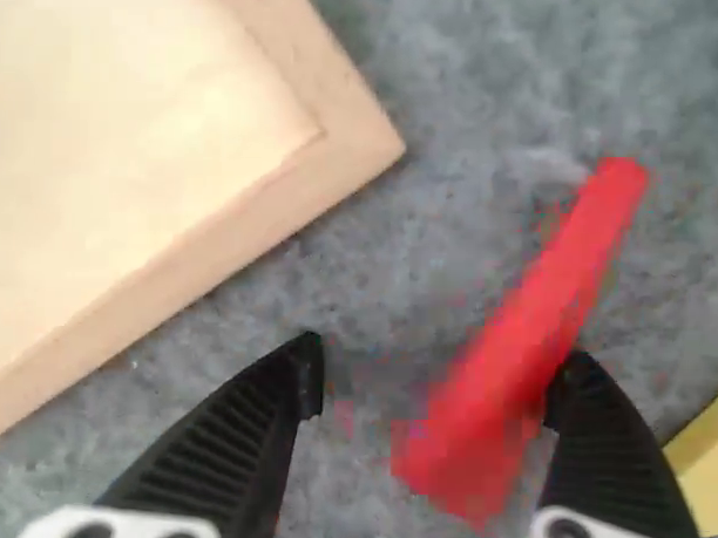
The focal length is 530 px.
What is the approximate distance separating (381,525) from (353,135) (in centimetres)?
10.4

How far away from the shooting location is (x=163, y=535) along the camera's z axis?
7.1 centimetres

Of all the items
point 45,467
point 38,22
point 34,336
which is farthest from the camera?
point 45,467

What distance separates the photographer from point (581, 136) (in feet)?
0.323

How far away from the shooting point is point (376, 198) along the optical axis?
0.104 m

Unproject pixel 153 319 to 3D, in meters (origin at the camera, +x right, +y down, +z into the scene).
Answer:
(-0.041, 0.010, 0.106)

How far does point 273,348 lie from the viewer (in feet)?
0.390

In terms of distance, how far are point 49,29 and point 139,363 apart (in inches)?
2.74

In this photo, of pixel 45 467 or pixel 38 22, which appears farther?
pixel 45 467

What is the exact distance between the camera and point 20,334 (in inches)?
4.49

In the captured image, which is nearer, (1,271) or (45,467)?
(1,271)

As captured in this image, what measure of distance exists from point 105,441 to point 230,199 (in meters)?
0.073

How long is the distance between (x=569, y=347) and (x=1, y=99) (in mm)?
122

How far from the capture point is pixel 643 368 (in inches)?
4.73

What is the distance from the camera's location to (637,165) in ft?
0.330

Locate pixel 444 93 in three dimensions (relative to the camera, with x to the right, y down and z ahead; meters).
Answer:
(0.015, -0.032, 0.095)

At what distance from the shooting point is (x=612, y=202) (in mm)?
103

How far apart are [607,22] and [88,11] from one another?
0.087 meters

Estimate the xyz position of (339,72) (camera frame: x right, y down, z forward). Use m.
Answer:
(-0.003, -0.032, 0.085)

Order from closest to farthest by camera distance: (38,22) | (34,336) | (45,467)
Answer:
(38,22) → (34,336) → (45,467)

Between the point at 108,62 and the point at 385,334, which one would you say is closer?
the point at 108,62

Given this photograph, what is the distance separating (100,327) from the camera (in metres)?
0.108

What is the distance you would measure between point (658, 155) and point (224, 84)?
0.266ft
